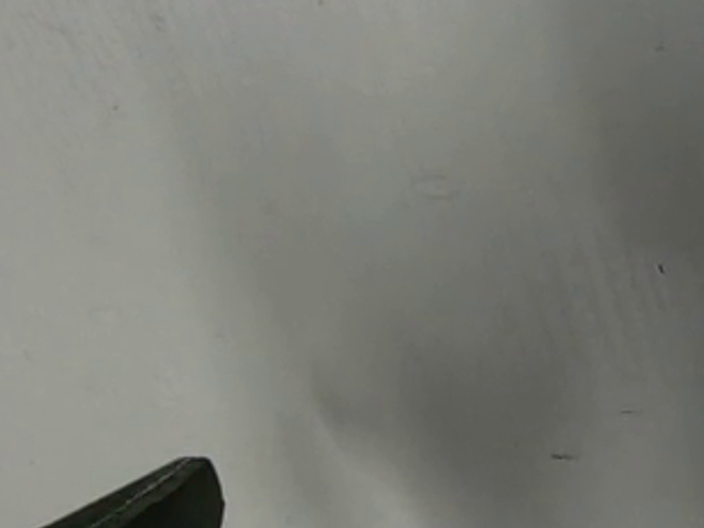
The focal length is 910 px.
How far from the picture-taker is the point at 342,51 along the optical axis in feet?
0.430

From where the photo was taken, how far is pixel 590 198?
0.126 m

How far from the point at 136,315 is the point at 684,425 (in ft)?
0.337

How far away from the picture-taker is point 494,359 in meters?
0.147

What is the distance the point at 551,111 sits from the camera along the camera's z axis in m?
0.122

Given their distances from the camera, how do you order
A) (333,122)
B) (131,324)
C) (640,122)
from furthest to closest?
(131,324) → (333,122) → (640,122)

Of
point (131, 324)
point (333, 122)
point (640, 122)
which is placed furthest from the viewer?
point (131, 324)

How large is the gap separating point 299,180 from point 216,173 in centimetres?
1.5

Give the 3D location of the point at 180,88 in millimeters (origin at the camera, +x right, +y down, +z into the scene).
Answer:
(-26, -26, 146)

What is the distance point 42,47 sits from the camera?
6.05 inches

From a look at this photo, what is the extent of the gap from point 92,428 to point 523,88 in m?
0.127

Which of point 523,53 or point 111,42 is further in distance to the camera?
point 111,42

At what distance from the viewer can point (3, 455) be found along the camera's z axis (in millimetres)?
222

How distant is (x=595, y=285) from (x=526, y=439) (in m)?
0.035

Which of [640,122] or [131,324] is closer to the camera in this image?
[640,122]

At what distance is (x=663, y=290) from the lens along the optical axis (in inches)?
5.04

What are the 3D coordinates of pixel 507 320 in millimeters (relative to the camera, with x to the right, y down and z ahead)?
(25, 9, 143)

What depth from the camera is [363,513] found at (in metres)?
0.181

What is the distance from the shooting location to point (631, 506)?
5.96 inches

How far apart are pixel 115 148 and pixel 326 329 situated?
46 mm

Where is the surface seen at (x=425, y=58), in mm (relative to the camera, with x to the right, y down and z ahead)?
(10, -28, 126)

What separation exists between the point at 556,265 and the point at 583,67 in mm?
30
